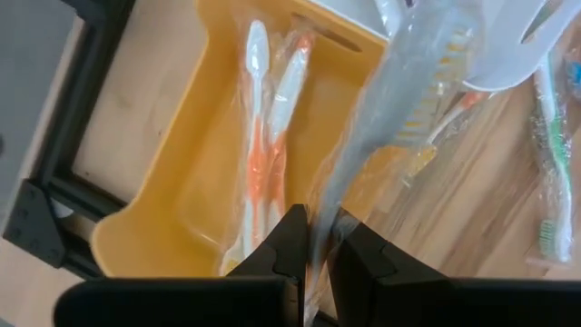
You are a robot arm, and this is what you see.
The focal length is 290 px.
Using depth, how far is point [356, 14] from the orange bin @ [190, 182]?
188 millimetres.

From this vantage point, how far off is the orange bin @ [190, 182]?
253 millimetres.

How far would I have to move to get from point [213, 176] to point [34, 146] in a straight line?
163 millimetres.

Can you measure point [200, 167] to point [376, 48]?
168 millimetres.

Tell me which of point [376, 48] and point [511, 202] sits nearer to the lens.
Point [376, 48].

